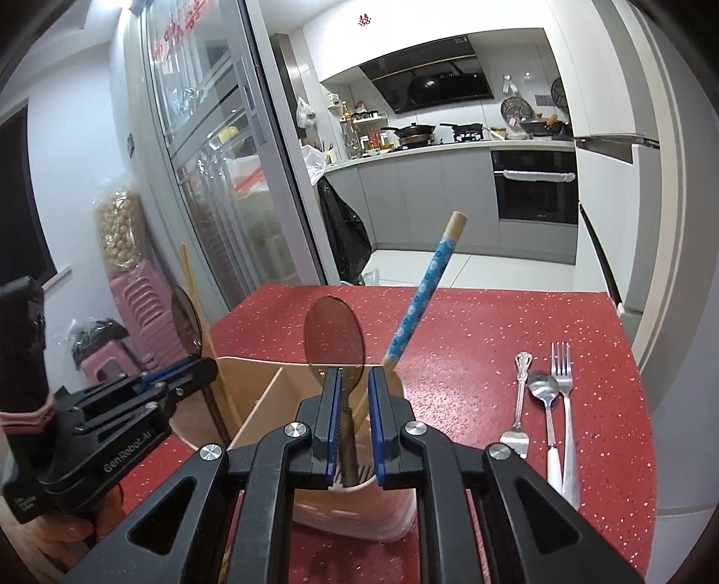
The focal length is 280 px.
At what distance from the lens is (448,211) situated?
1.74m

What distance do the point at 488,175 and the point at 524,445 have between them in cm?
169.9

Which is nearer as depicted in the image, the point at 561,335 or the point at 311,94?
the point at 561,335

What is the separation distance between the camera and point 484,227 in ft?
5.35

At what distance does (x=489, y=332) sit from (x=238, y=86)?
26.55 inches

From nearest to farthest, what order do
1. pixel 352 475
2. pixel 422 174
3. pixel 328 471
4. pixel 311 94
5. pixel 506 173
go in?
pixel 328 471 → pixel 352 475 → pixel 506 173 → pixel 422 174 → pixel 311 94

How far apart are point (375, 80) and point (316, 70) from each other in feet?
1.76

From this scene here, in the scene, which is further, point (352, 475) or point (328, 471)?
point (352, 475)

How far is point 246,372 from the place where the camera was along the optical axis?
191 millimetres

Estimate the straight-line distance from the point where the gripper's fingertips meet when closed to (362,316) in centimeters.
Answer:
32.4

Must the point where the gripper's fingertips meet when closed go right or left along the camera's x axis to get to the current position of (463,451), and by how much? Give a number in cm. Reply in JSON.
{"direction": "right", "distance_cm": 3.2}

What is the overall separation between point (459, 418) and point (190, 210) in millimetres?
1110

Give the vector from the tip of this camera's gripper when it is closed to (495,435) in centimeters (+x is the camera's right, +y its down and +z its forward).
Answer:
(13.1, 8.2, 8.2)

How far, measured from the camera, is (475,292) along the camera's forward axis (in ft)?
1.39

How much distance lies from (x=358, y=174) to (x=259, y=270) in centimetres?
154.1

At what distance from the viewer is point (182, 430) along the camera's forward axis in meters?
0.15

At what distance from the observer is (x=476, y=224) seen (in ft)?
5.45

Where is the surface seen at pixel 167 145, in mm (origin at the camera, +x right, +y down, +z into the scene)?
(-722, -630, 759)

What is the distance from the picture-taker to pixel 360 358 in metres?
0.12

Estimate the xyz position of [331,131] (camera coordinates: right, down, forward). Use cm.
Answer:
(-18.2, -151.1, 202.9)

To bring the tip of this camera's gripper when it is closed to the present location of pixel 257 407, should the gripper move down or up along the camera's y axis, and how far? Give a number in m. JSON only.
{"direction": "down", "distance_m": 0.024}

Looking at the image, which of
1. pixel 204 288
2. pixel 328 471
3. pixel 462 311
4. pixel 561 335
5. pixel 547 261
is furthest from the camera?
pixel 547 261

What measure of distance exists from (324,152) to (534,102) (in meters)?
1.81

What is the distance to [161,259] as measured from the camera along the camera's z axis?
4.140 ft

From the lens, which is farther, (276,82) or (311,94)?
(311,94)

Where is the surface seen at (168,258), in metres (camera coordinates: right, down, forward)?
(-0.907, -0.242, 1.129)

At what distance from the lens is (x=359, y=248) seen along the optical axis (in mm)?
983
